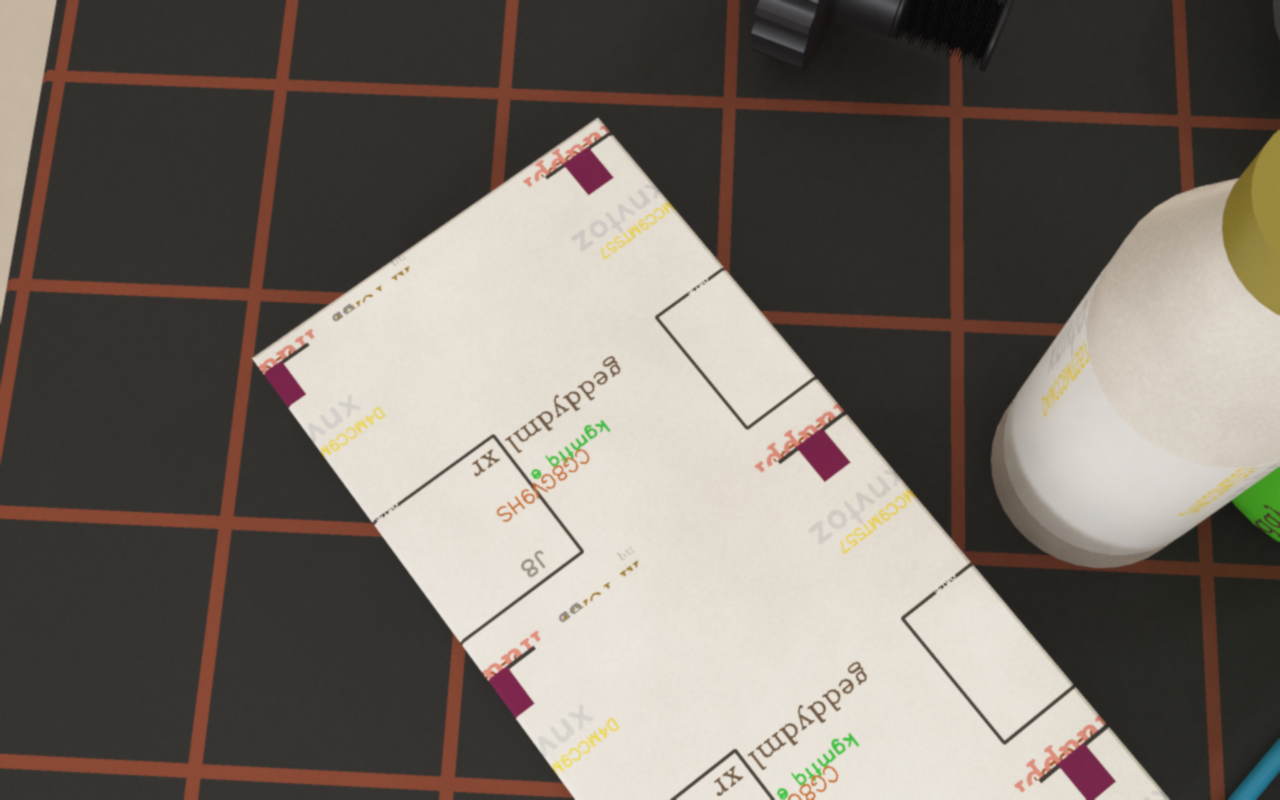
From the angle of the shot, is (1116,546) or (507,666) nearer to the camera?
(507,666)

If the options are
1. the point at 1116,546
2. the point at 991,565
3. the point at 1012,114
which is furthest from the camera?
the point at 1012,114

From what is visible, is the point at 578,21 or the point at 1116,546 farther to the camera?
the point at 578,21

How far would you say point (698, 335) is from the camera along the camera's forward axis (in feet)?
1.14

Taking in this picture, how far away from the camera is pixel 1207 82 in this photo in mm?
408

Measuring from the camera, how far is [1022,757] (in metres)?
0.32

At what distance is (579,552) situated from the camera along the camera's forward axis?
13.16 inches

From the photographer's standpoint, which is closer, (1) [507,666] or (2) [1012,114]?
(1) [507,666]

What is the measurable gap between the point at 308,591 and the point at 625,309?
0.10 metres

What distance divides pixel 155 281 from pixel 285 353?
0.07 meters

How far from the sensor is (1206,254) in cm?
25.6

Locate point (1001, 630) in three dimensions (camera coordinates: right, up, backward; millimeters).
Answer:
(72, -46, -328)

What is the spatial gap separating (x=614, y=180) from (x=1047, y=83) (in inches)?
4.79

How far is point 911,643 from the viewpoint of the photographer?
0.33 meters

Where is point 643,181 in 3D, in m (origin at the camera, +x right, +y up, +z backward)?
(0.001, 0.047, -0.358)

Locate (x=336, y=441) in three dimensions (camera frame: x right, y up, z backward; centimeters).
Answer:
(-6.3, -0.9, -34.2)

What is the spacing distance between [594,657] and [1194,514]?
121mm

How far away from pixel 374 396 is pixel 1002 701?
142 mm

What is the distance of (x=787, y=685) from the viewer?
326 millimetres

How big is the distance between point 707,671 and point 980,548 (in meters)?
0.08

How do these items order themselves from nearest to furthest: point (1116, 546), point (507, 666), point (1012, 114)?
point (507, 666)
point (1116, 546)
point (1012, 114)

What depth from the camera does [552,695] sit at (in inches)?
12.83

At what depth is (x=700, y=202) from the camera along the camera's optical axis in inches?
15.76
